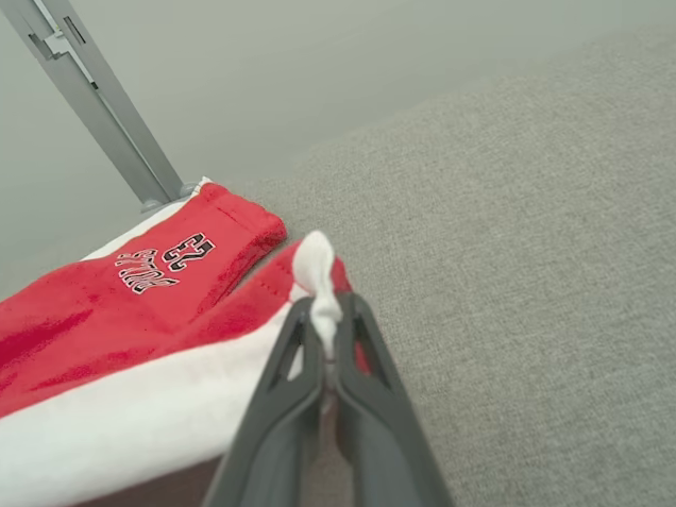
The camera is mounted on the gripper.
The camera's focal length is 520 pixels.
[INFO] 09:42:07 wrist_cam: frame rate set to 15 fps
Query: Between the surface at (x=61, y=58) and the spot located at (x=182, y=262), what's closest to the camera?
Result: the spot located at (x=182, y=262)
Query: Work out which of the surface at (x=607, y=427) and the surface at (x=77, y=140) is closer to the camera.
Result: the surface at (x=607, y=427)
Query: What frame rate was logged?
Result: 15 fps
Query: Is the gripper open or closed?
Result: The gripper is closed, pinching a bit of white fabric.
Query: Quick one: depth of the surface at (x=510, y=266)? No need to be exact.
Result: around 10 inches
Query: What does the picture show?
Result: A dark gripper holds the edge of a red and white garment on a grey textured surface.
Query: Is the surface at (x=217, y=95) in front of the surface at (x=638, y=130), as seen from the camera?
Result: no
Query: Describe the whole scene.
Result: A red and white garment with lettering and the number 23 lies on a grey textured surface. A dark gripper pinches a white edge of it. Behind are a pale, plain backdrop and a grey metal rail at the upper left.
